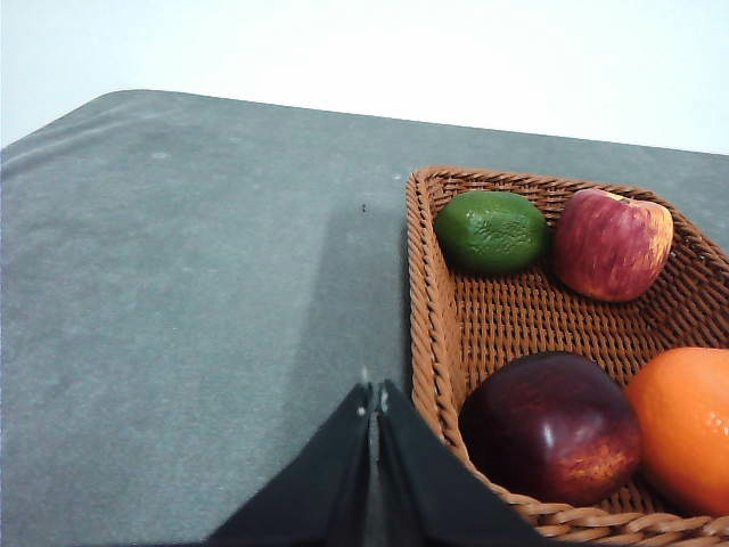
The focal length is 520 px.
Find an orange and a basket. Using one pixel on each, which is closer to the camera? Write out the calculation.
Orange: pixel (688, 424), depth ≈ 20.4 cm
Basket: pixel (427, 308), depth ≈ 24.6 cm
Depths: 20.4 < 24.6
Closer to the camera: orange
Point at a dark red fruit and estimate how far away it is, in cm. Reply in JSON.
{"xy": [553, 424], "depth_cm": 19.0}
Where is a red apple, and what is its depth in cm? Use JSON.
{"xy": [611, 243], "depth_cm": 32.1}
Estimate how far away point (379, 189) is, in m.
0.51
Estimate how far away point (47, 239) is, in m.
0.37
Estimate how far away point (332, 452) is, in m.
0.09
